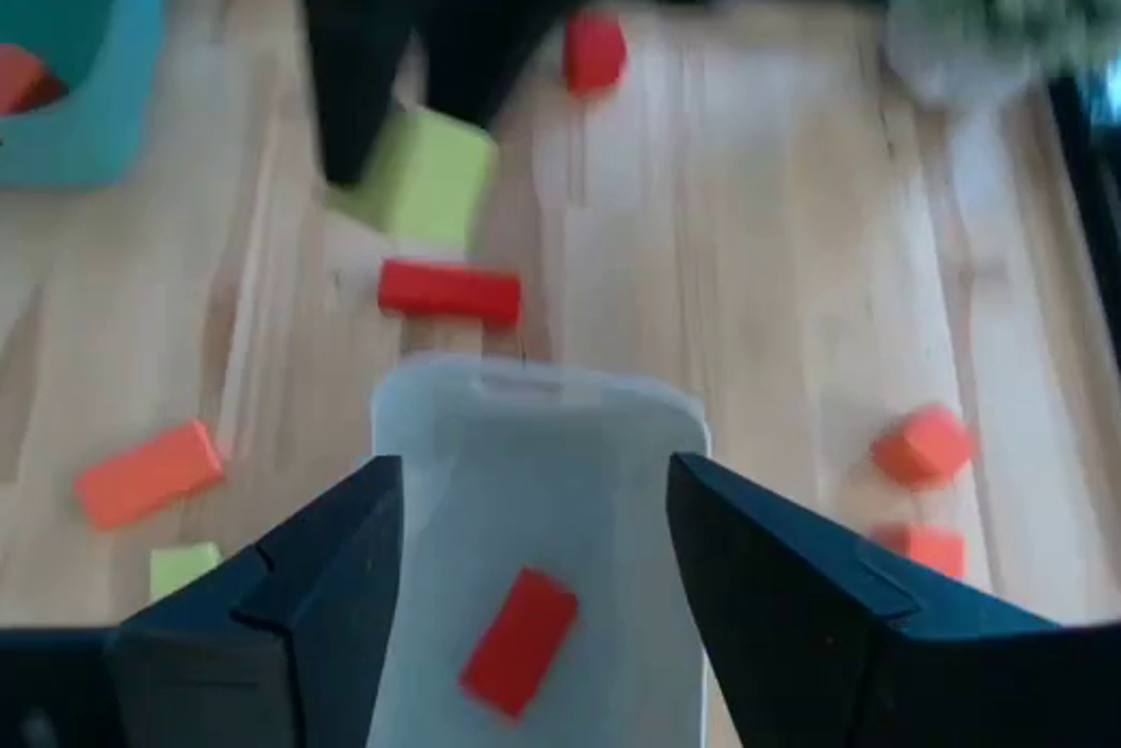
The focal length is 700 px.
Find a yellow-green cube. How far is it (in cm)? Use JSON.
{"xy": [413, 198], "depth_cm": 17.1}
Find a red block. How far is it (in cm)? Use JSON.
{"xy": [522, 639], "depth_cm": 31.6}
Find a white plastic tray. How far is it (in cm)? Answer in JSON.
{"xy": [533, 443], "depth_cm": 35.3}
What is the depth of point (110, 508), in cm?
32.3
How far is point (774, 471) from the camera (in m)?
0.363
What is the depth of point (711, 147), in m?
0.421
